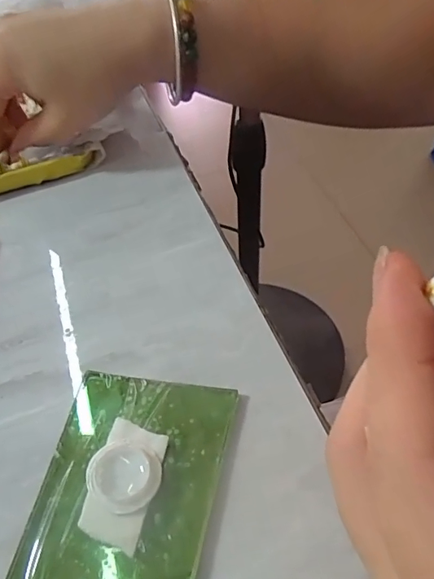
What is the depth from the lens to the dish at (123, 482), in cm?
17.7
